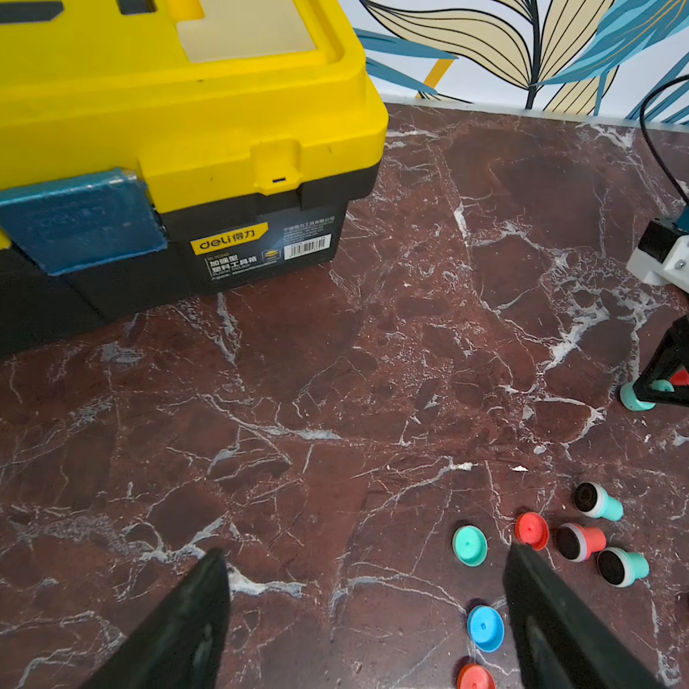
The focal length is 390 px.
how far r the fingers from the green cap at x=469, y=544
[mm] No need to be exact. approx. 248 mm
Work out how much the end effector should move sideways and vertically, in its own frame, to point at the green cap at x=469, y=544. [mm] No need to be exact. 81 mm right, 185 mm down
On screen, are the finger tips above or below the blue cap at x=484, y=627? above
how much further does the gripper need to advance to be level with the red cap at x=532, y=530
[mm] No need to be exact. approx. 159 mm
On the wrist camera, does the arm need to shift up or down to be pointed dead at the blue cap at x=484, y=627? down
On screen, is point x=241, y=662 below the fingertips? yes
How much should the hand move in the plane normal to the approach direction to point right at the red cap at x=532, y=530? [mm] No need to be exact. 137 mm right, 188 mm down
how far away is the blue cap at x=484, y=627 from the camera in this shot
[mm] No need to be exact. approx. 290 mm
